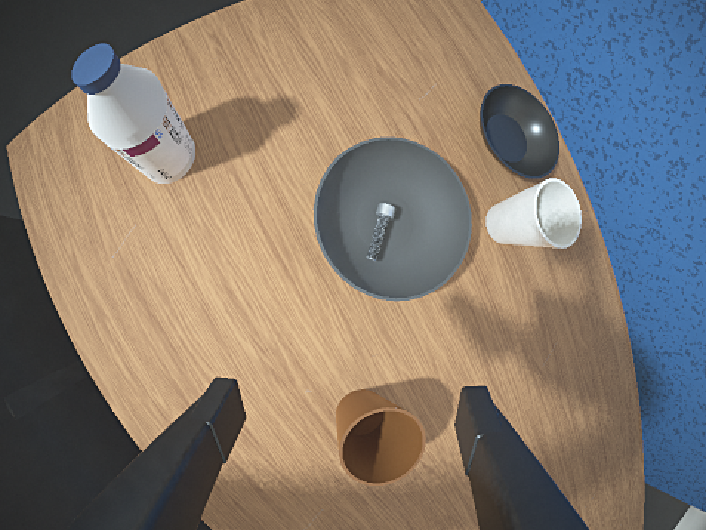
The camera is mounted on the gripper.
In camera coordinates, the bowl seen at (415, 228) has a depth of 37 cm.
The Euclidean distance from the bolt seen at (379, 228) to the cup seen at (378, 438) measures 22 cm.
Between the cup seen at (378, 438) and the bottle seen at (133, 114), the lens is nearest to the bottle.
Taking depth into account, the bowl seen at (415, 228) and the bottle seen at (133, 114) are 29 cm apart.
Measured in 3D, the distance from the point at (104, 360) to the point at (270, 40) is 40 cm.
The vector from the point at (181, 316) to the point at (45, 350) has a length of 31 cm.
Between the point at (696, 495) and the point at (104, 360), the lens is nearest to the point at (104, 360).
